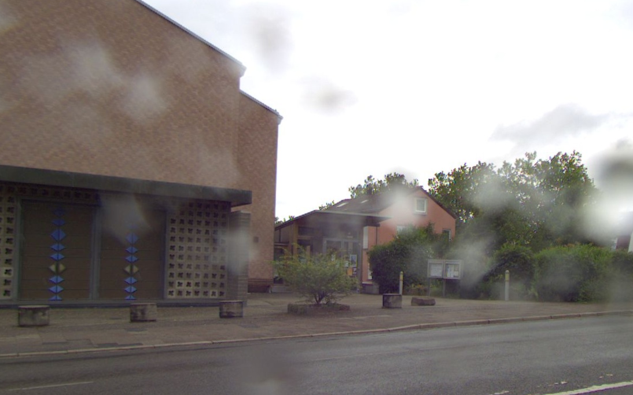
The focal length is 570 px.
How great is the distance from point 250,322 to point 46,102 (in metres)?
13.8

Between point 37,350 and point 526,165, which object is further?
point 526,165

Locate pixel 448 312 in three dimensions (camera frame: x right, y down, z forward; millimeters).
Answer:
(3621, 3019, 15170)

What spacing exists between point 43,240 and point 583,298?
61.0 ft

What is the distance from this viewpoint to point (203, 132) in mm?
24924

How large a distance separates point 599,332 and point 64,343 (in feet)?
33.2

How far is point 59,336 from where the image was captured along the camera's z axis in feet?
35.8

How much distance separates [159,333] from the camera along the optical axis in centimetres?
1151

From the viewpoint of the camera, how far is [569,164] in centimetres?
6323

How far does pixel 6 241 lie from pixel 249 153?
1274 cm

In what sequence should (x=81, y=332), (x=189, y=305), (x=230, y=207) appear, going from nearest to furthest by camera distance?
1. (x=81, y=332)
2. (x=189, y=305)
3. (x=230, y=207)

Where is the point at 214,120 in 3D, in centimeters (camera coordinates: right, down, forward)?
(-434, -312, 2523)

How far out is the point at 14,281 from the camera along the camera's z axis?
1799 centimetres

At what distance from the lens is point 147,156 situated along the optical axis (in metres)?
23.8

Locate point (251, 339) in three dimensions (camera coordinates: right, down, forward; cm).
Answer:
(-122, 261, 1081)

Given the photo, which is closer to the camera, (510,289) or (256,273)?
(510,289)

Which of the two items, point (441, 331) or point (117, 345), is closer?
point (117, 345)

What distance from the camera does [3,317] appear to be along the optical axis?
43.8 feet

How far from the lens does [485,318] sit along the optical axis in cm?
1413

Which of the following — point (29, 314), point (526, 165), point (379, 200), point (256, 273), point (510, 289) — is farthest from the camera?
point (526, 165)

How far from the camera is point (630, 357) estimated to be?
303 inches

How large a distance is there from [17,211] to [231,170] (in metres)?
9.14

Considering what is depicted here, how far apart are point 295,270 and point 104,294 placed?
7.34 meters
